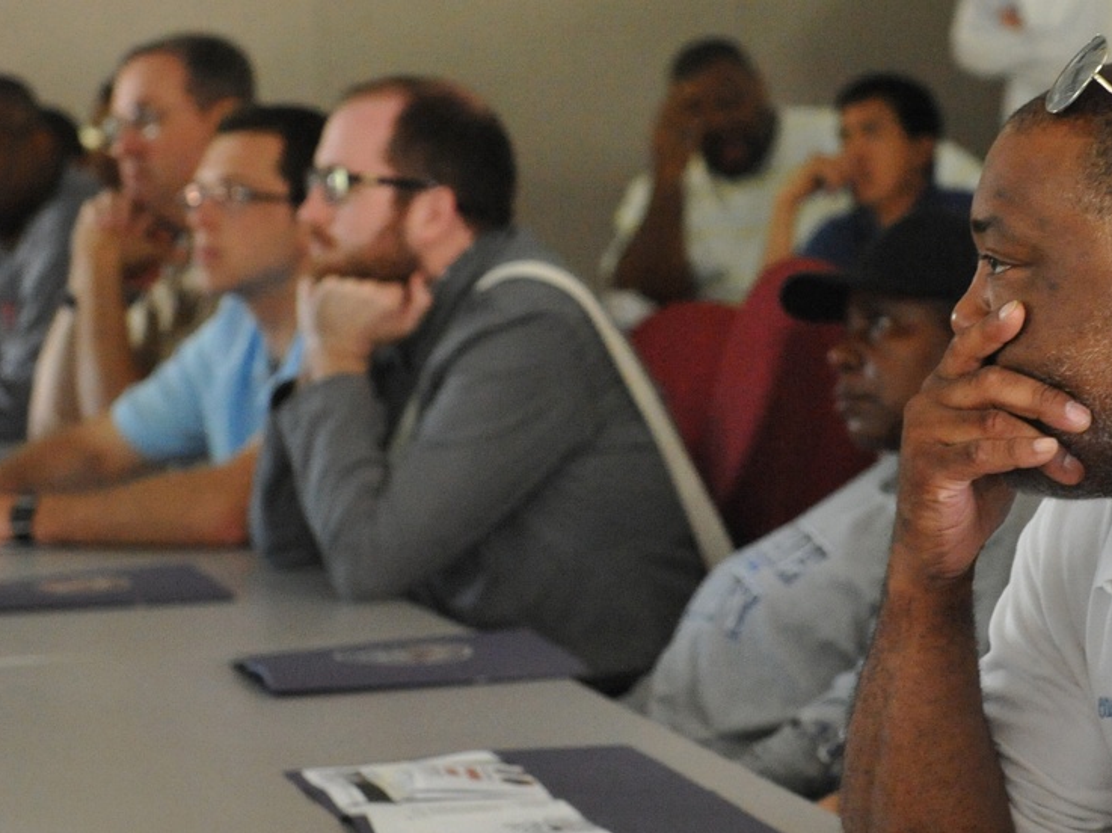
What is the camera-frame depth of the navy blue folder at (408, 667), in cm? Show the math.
Edge pixels: (240, 674), (564, 652)
Physical span across the view: about 31.0 cm
Span in pixels = sqrt((564 - 240)^2 + (674 - 652)^2) = 325 px
Focal length: about 5050 px
Distance = focal length * physical span / span in pixels = 5050 * 31.0 / 325 = 481.7 cm
